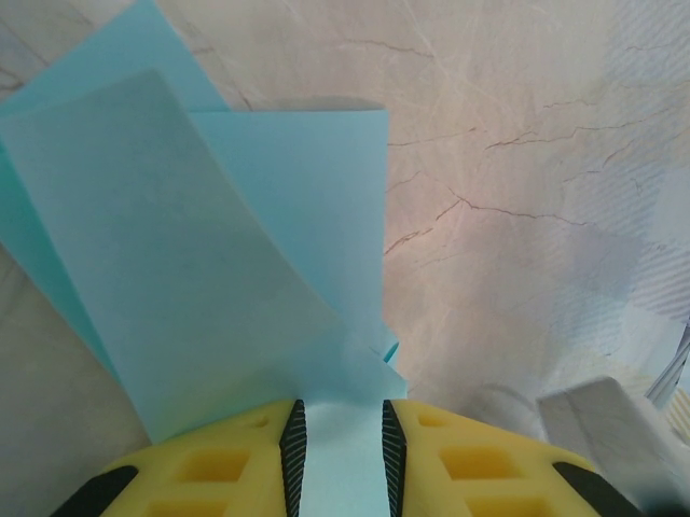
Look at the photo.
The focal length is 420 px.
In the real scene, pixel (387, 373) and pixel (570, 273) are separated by 10.9 centimeters, point to point.
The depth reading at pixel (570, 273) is 17.6 centimeters.
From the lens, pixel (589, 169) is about 15.6 centimeters away.
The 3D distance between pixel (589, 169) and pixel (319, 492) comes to 14.4 centimeters.
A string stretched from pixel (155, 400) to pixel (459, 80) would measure 9.0 centimeters.
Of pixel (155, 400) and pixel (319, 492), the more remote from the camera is pixel (319, 492).
